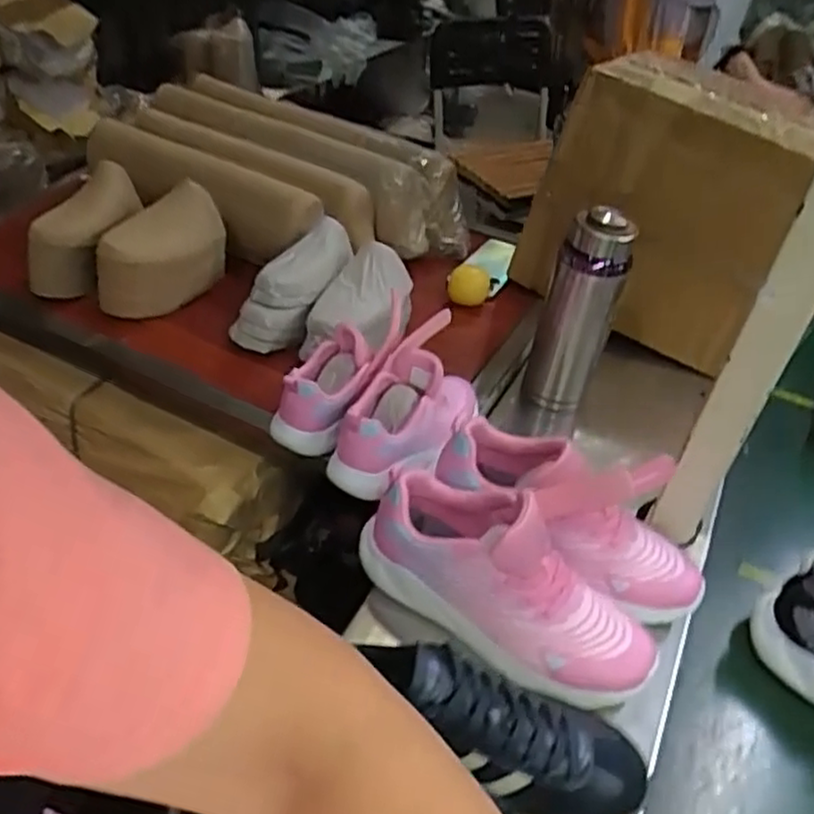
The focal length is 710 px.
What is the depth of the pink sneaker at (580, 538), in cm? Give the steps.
Edge pixels: (457, 426), (702, 599)
Real size across the line of sight ≈ 26.4 cm
Size in the image = √((702 − 457)² + (599 − 426)²) = 300 px
Distance from the camera = focal length × real size ÷ size in the image = 710 × 26.4 ÷ 300 = 62.5 cm
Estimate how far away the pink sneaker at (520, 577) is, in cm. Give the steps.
Edge pixels: (387, 490), (653, 673)
Real size across the line of sight ≈ 26.9 cm
Size in the image = √((653 − 387)² + (673 − 490)²) = 323 px
Distance from the camera = focal length × real size ÷ size in the image = 710 × 26.9 ÷ 323 = 59.1 cm
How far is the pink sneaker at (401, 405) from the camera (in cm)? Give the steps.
Edge pixels: (446, 309), (351, 495)
Real size across the line of sight ≈ 20.2 cm
Size in the image = √((446 − 351)² + (495 − 309)²) = 209 px
Distance from the camera = focal length × real size ÷ size in the image = 710 × 20.2 ÷ 209 = 68.6 cm
